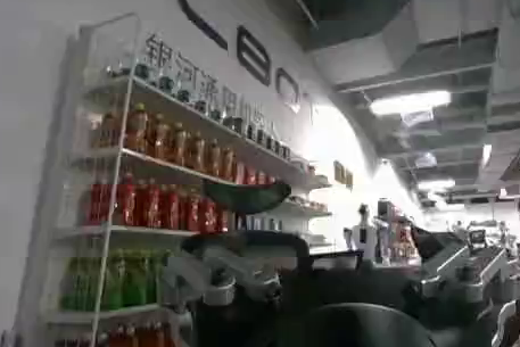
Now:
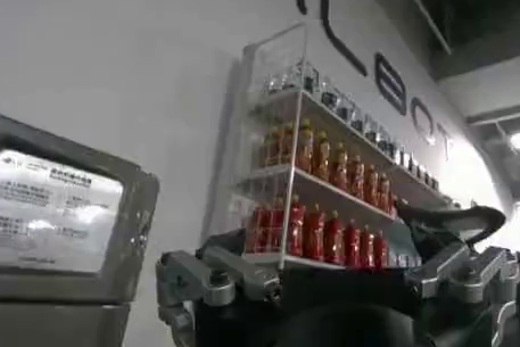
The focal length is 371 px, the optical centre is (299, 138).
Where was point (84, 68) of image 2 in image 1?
out of view
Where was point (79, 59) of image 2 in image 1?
out of view
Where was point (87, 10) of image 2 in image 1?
out of view
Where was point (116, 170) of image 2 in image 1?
out of view
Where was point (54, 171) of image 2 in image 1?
out of view
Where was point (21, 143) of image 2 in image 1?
out of view
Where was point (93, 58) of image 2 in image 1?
out of view
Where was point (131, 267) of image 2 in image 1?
out of view
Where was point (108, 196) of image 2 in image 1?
out of view
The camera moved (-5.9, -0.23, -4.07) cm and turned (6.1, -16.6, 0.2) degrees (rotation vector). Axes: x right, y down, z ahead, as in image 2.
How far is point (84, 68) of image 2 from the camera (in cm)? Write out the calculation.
Same point in image 1: out of view, so can't triangulate
Depth by eye ≈ 75.0 cm
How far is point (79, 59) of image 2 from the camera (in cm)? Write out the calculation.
Same point in image 1: out of view, so can't triangulate
Depth by eye ≈ 74.4 cm
